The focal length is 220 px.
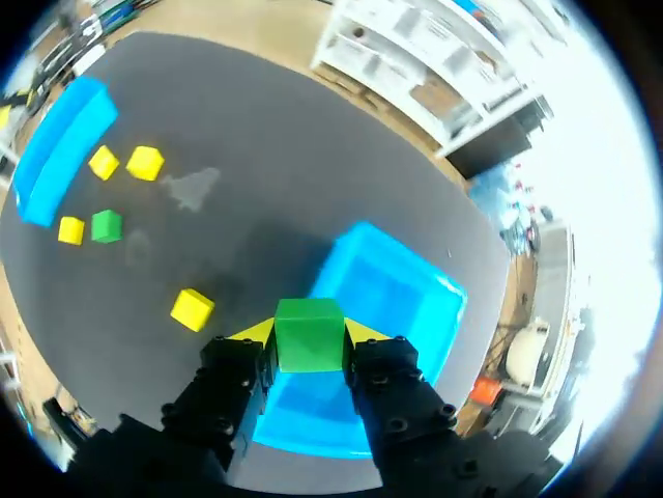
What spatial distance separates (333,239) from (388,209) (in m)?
0.090

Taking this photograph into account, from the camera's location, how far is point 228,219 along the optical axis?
0.225 m

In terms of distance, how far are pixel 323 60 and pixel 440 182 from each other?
134.3 cm

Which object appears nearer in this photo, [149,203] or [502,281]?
[149,203]

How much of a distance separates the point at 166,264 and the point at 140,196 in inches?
3.74

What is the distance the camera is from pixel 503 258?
33.7 cm

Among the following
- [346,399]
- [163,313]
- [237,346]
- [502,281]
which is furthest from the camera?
[502,281]

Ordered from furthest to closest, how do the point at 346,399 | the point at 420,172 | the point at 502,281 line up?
1. the point at 502,281
2. the point at 420,172
3. the point at 346,399

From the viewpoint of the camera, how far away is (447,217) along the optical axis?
0.302m

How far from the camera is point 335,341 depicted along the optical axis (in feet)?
0.320

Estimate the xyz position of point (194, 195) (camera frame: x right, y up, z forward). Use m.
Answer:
(-0.142, 0.053, 0.218)

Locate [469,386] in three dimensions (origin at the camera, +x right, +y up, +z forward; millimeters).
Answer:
(287, -274, 271)

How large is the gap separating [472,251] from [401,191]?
0.572 feet

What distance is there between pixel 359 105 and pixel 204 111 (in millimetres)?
1297

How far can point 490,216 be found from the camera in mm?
1054

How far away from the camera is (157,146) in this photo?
212mm

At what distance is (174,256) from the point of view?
20.3 cm

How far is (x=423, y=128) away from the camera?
1.169 m

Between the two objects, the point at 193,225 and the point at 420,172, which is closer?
the point at 193,225

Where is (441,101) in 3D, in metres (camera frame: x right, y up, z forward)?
(0.825, 0.943, 1.065)

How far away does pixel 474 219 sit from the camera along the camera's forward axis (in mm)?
323

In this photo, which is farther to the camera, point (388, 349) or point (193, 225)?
point (193, 225)

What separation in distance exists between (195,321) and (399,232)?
0.258 meters
